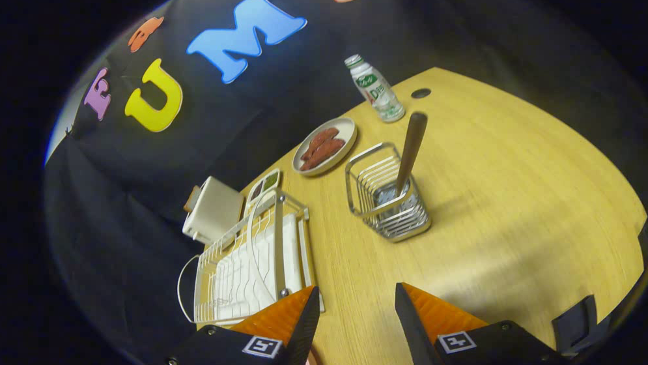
Give me the direct distance from the square black-and-white marker at pixel x=457, y=341 to the spot at x=275, y=161. Use centimetres. Answer: Approximately 79.4 cm.
How much distance separates the camera from the square black-and-white marker at pixel x=457, y=341? Use centimetres. Answer: Approximately 4.6 cm.
How far is the spot at x=303, y=194 from where the picture was taken? Use centimetres. Answer: Approximately 48.6 cm.
